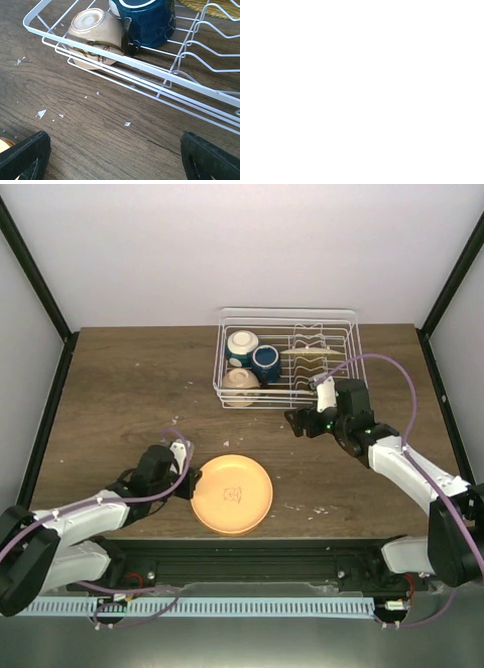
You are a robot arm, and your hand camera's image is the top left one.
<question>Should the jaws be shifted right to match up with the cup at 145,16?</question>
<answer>Yes.</answer>
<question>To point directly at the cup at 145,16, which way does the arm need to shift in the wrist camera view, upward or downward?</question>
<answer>up</answer>
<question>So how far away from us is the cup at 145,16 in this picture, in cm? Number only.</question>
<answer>22.3</answer>
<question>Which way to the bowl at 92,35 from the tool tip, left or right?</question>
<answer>left</answer>
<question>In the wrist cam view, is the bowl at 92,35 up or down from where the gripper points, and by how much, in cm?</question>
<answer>3.9 up</answer>
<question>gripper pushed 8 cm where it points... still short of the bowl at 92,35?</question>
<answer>Yes.</answer>
